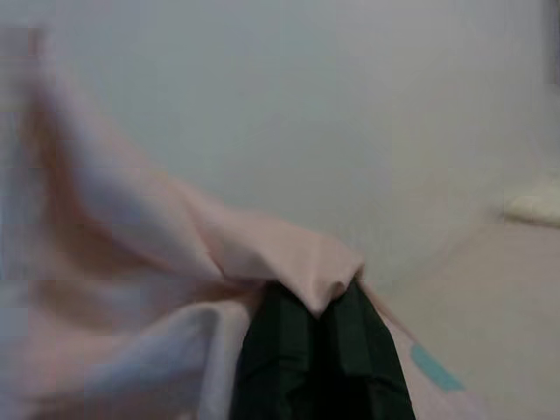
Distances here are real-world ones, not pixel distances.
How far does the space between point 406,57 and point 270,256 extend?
0.88 m

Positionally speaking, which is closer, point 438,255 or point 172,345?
point 172,345

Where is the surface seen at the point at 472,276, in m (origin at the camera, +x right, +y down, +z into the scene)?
(0.455, 0.163, 0.851)

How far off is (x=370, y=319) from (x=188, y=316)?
42 mm

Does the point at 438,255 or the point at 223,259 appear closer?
the point at 223,259

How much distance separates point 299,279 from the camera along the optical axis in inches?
3.11

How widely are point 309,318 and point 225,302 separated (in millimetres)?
24

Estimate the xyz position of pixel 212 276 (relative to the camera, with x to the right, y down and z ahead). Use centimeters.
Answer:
(-1.9, 1.9, 9.6)

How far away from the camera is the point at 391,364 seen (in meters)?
0.07

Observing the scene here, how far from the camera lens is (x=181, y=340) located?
0.274 ft

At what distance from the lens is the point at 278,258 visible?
0.278ft

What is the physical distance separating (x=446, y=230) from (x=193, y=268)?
3.114 ft

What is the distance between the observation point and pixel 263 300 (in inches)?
3.05

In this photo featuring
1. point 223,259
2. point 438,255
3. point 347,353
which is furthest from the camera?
point 438,255

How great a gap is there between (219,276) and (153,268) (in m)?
0.02

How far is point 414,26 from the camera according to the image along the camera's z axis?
829 mm

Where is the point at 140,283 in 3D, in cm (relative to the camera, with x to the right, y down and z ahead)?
(-4.2, 2.2, 10.4)

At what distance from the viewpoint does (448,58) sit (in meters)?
0.86

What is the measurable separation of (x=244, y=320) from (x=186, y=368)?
2.1cm

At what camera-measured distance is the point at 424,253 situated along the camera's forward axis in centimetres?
90.1

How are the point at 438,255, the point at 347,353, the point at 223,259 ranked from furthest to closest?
the point at 438,255
the point at 223,259
the point at 347,353

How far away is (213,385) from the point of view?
0.07m
